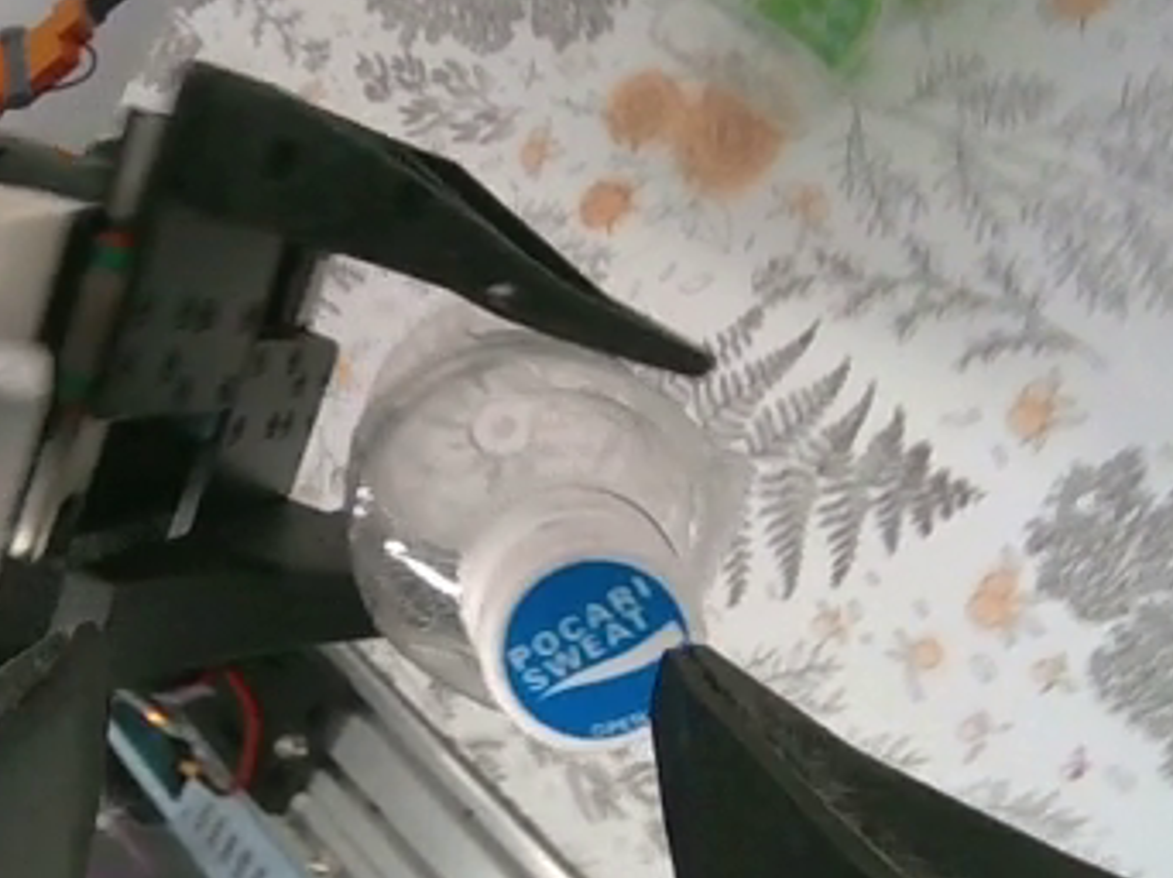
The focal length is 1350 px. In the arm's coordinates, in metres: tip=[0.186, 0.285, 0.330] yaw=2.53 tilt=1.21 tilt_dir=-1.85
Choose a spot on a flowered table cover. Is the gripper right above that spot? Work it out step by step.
Flowered table cover: at (1092, 313)
Where the gripper would land: (542, 680)
Error right in the picture ≈ 0.009 m
Error up in the picture ≈ 0.127 m
Picture right, in the arm's axes = (cos(yaw), sin(yaw)) = (cos(2.53), sin(2.53)) = (-0.819, 0.574)
Picture up, in the arm's axes = (-sin(yaw), cos(yaw)) = (-0.574, -0.819)
Move = error right × picture right + error up × picture up = 0.009 × (-0.819, 0.574) + 0.127 × (-0.574, -0.819) = (-0.080, -0.099) m
Target = tip + move = (0.186, 0.285) + (-0.080, -0.099) = (0.106, 0.186) m
Length of the move = √((-0.080)² + (-0.099)²) = 0.127 m
Lined up (within 0.02 m)? 0.127 ≥ 0.02, so no
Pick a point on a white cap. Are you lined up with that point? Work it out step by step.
White cap: at (574, 605)
Where the gripper would land: (542, 680)
Error right in the picture ≈ 0.004 m
Error up in the picture ≈ 0.009 m
Picture right, in the arm's axes = (cos(yaw), sin(yaw)) = (cos(2.53), sin(2.53)) = (-0.819, 0.574)
Picture up, in the arm's axes = (-sin(yaw), cos(yaw)) = (-0.574, -0.819)
Move = error right × picture right + error up × picture up = 0.004 × (-0.819, 0.574) + 0.009 × (-0.574, -0.819) = (-0.008, -0.005) m
Target = tip + move = (0.186, 0.285) + (-0.008, -0.005) = (0.178, 0.280) m
Length of the move = √((-0.008)² + (-0.005)²) = 0.009 m
Lined up (within 0.02 m)? 0.009 < 0.02, so yes
